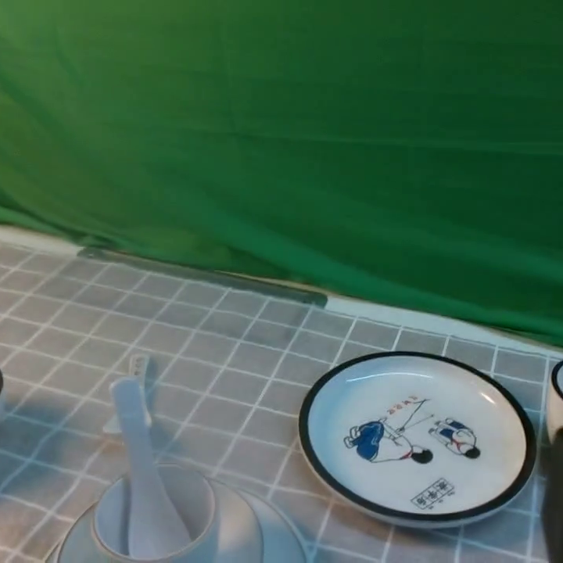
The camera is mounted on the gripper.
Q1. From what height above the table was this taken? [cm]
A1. 43.5 cm

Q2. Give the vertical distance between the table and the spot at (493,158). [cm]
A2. 17.0 cm

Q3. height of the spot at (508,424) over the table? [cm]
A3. 1.7 cm

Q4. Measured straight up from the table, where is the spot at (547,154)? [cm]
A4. 18.1 cm

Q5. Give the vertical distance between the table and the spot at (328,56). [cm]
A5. 24.2 cm

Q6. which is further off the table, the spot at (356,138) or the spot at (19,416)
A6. the spot at (356,138)

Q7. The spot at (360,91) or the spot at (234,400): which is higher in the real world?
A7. the spot at (360,91)

